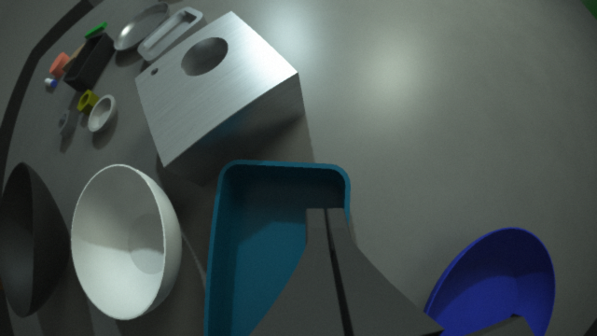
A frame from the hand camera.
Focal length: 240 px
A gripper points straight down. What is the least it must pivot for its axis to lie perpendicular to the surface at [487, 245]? Roughly 47°
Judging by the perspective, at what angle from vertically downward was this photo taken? Roughly 18°
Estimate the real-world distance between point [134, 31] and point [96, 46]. Roughly 6.9 cm
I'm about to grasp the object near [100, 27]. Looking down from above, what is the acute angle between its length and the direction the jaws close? Roughly 1°
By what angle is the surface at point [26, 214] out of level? Roughly 52°
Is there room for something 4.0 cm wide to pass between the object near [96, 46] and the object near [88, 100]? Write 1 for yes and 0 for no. 0
